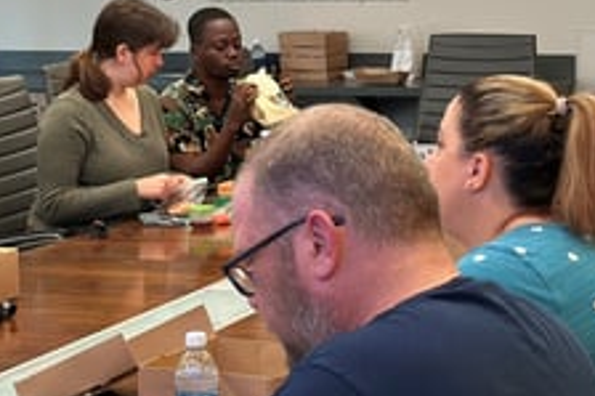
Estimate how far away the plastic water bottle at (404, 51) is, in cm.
705.9
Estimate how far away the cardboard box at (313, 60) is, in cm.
700.8
